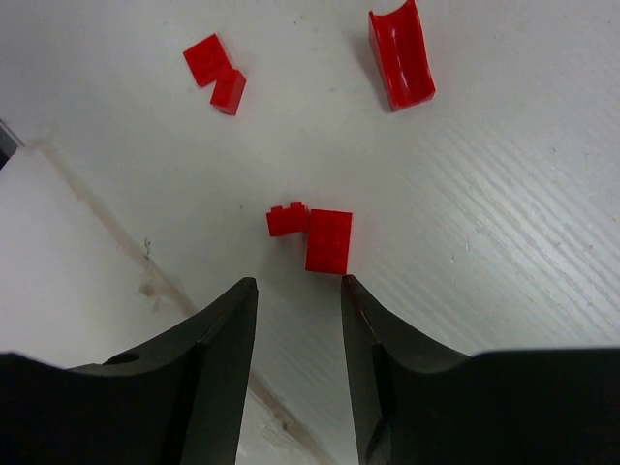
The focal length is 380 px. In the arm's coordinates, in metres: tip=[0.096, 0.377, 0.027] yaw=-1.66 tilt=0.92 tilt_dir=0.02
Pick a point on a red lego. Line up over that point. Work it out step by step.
Red lego: pixel (330, 227)
Spot straight below the gripper: (301, 283)
Gap right in the picture ~ 0.013 m
Gap up in the picture ~ 0.022 m
Picture right, in the arm's axes = (cos(yaw), sin(yaw)) = (cos(-1.66), sin(-1.66)) = (-0.089, -0.996)
Picture up, in the arm's axes = (-sin(yaw), cos(yaw)) = (0.996, -0.089)
Move = gap right * picture right + gap up * picture up = 0.013 * (-0.089, -0.996) + 0.022 * (0.996, -0.089) = (0.021, -0.015) m
Target = tip + move = (0.096, 0.377) + (0.021, -0.015) = (0.117, 0.362) m
Length of the move = sqrt(0.021**2 + (-0.015)**2) = 0.026 m
Lined up to begin with (within 0.02 m)? 0.026 >= 0.02, so no
